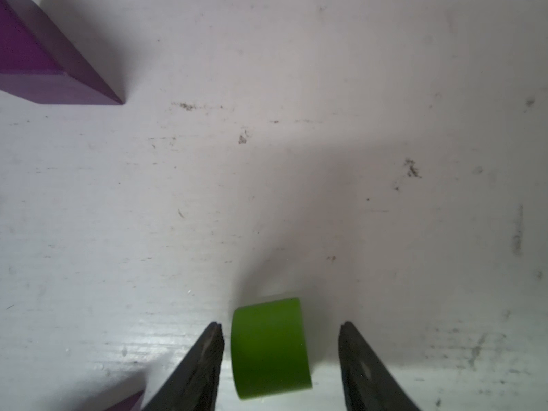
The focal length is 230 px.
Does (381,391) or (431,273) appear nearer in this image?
(381,391)

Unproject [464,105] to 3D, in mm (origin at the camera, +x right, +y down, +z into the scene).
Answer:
(86, -42, 101)

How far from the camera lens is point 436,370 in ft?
0.343

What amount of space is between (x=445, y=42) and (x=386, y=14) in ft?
0.096

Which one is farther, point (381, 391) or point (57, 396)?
point (57, 396)

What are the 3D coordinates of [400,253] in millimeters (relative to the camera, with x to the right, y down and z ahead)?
(58, 21, 104)

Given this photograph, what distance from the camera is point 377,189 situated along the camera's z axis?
10.4 centimetres

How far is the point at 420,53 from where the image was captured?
0.332 ft

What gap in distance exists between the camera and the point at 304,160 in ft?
0.343

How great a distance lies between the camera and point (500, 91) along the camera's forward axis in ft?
0.327

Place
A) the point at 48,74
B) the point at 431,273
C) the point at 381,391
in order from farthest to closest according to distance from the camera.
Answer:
the point at 431,273 → the point at 48,74 → the point at 381,391

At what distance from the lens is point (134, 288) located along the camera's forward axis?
0.109m

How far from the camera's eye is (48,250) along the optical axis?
0.110m

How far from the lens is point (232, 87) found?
0.341ft

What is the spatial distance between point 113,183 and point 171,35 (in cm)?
6.7

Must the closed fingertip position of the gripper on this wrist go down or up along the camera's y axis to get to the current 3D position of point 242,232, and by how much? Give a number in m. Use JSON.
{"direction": "up", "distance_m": 0.039}

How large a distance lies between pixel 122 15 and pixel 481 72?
162mm

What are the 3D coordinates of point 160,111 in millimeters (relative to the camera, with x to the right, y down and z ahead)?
(-51, -40, 105)

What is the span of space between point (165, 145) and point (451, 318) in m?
0.149

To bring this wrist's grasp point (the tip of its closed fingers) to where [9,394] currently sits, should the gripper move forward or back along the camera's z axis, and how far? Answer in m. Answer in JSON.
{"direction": "forward", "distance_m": 0.019}

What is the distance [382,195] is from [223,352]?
0.095 m

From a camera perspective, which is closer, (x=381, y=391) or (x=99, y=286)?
(x=381, y=391)

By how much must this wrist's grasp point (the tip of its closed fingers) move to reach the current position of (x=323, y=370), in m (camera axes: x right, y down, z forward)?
(0.020, 0.022, 0.012)

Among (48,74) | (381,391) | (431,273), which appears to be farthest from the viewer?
(431,273)

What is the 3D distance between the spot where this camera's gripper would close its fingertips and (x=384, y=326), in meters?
0.049

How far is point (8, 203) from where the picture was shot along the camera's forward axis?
0.110 metres

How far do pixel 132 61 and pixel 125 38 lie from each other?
1.0cm
